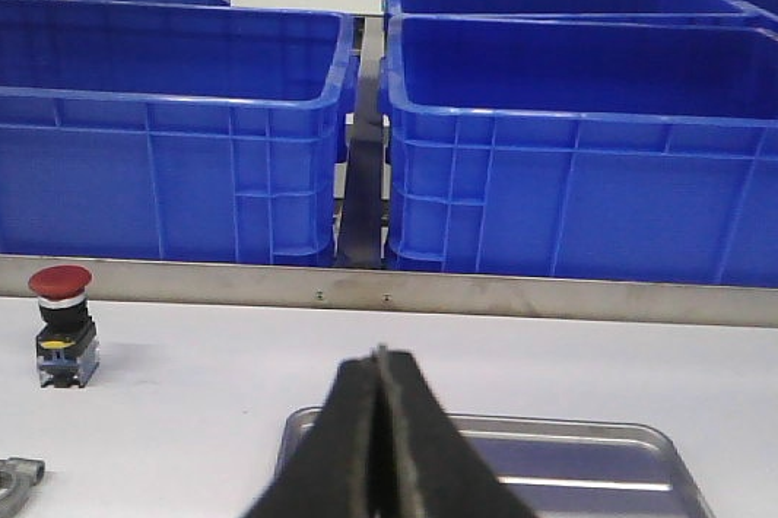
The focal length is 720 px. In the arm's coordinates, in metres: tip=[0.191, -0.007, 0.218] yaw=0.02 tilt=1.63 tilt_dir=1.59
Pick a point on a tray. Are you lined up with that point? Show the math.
Tray: at (603, 455)
Going straight down, the gripper lands: below the image
Gap right in the image ≈ 0.139 m
Gap up in the image ≈ 0.268 m
Image right, in the arm's axes = (cos(yaw), sin(yaw)) = (cos(0.02), sin(0.02)) = (1.000, 0.020)
Image up, in the arm's axes = (-sin(yaw), cos(yaw)) = (-0.020, 1.000)
Move = gap right × image right + gap up × image up = 0.139 × (1.000, 0.020) + 0.268 × (-0.020, 1.000) = (0.134, 0.271) m
New position = tip + move = (0.191, -0.007) + (0.134, 0.271) = (0.325, 0.264) m
Distance to move = √(0.134² + 0.271²) = 0.302 m
Lined up (within 0.02 m)? 0.302 ≥ 0.02, so no
